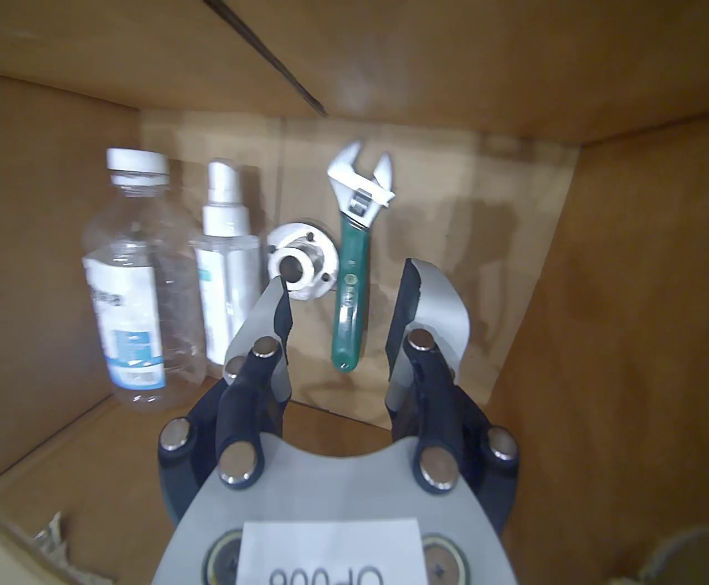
Input: What is the camera-relative position of the round metal flange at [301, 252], in inches, with the axes x forward, y right, z down?
Output: (6.7, -1.1, -0.7)
Input: Using a camera-centered coordinate system with x forward, y right, z down, where is the small spray bottle, in inches?
Output: (6.5, -2.8, -0.7)
